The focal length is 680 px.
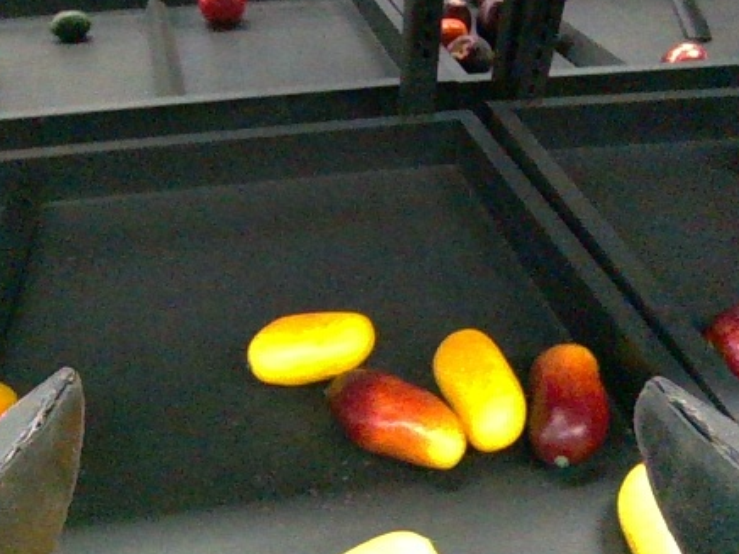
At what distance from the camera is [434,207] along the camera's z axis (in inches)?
35.28

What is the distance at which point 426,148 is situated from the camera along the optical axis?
0.922 m

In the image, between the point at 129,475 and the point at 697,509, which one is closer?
the point at 697,509

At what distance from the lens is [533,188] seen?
0.802m

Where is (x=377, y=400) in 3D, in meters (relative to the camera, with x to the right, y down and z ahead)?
(0.005, 0.099, 0.549)

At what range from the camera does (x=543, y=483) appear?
0.563 metres

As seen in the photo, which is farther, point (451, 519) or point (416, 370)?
point (416, 370)

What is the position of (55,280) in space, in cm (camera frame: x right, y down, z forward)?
(-36.0, 0.4, 74.2)

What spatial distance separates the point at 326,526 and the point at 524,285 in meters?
0.372

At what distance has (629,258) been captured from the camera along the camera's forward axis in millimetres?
692

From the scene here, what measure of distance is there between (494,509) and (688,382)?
0.616 feet

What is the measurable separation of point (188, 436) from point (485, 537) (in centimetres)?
25.5

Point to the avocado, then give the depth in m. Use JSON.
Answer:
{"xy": [70, 26], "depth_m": 1.315}

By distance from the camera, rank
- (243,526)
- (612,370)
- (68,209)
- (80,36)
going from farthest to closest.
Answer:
(80,36)
(68,209)
(612,370)
(243,526)

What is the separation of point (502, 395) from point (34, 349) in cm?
45.5

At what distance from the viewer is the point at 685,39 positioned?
53.40 inches

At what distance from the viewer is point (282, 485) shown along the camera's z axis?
545mm

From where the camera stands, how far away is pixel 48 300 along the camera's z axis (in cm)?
71.5
